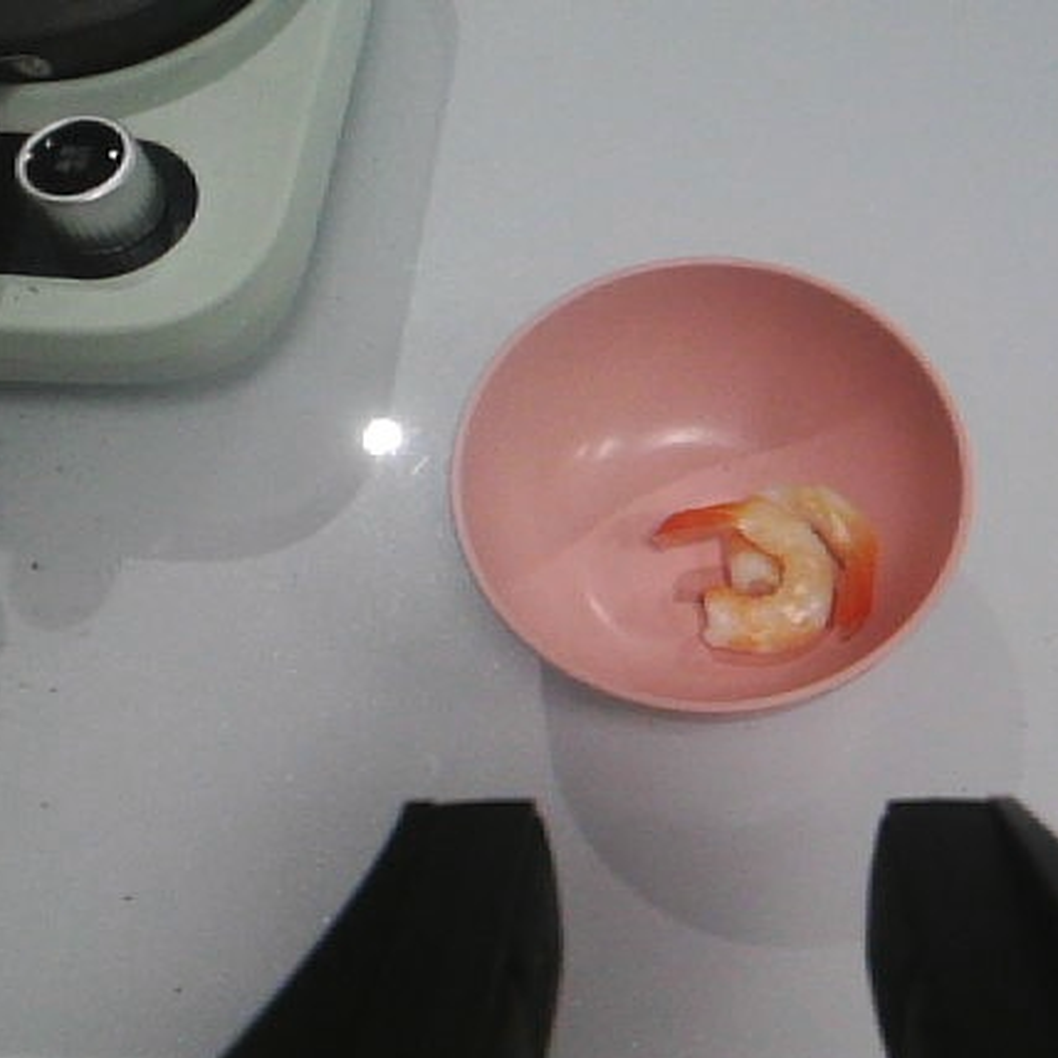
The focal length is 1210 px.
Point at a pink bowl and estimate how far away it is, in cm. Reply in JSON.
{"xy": [678, 384], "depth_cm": 36.6}
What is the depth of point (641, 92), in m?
0.452
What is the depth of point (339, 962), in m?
0.088
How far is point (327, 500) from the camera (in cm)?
37.8
